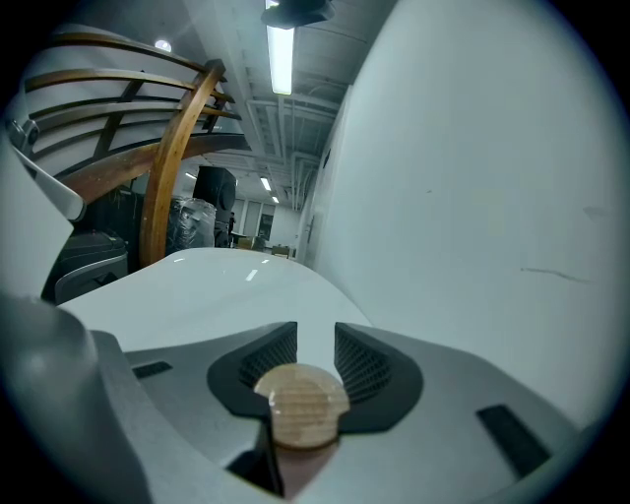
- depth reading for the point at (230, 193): 1.8 metres
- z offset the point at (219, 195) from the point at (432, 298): 1.4 metres
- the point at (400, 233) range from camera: 0.3 metres
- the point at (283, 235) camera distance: 2.9 metres
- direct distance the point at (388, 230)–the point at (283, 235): 2.8 metres
